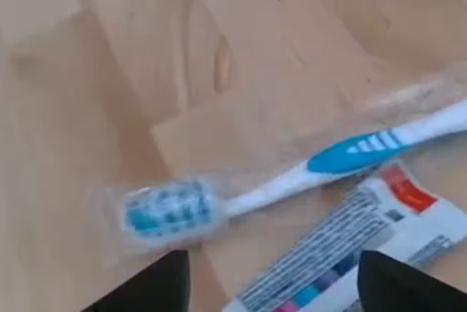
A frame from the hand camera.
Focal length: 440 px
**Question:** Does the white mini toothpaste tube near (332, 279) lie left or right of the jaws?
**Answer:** For alignment with the white mini toothpaste tube near (332, 279), the direction of travel is right.

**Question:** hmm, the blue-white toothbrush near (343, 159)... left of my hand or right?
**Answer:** From the hand's current position, the blue-white toothbrush near (343, 159) is to the right.

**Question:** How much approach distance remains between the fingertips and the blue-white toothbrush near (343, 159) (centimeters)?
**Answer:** Looking down the gripper's axis, the fingertips are behind the blue-white toothbrush near (343, 159) by 5.3 centimeters.

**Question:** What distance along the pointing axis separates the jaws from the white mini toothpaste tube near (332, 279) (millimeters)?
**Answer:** In the pointing direction, the distance still to close between the jaws and the white mini toothpaste tube near (332, 279) is 21 millimeters.

